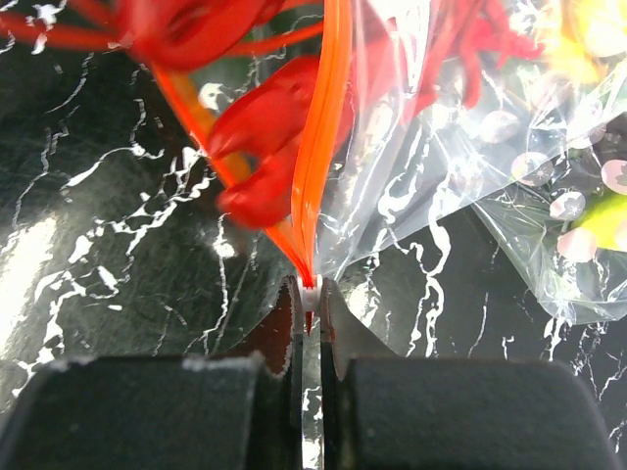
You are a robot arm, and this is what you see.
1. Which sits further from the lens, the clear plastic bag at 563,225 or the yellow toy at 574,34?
The clear plastic bag.
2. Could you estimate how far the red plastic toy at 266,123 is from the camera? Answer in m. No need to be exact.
0.12 m.
